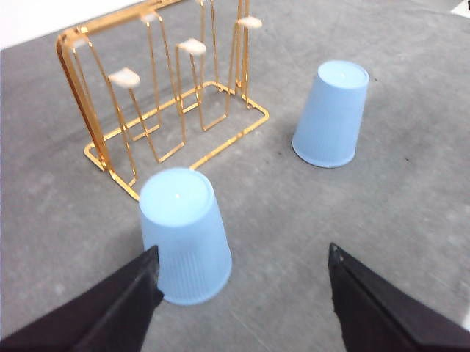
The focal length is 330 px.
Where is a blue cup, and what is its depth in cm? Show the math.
Location: (327, 133)
Edges: (320, 165), (340, 61)
Apparent size = sqrt((340 - 320)**2 + (165 - 61)**2) = 106 px
Actual size ~ 12.7 cm
Depth = focal length * actual size / apparent size = 330 * 12.7 / 106 = 39.5 cm
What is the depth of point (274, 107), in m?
0.514
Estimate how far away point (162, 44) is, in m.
0.632
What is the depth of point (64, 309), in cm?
8.0
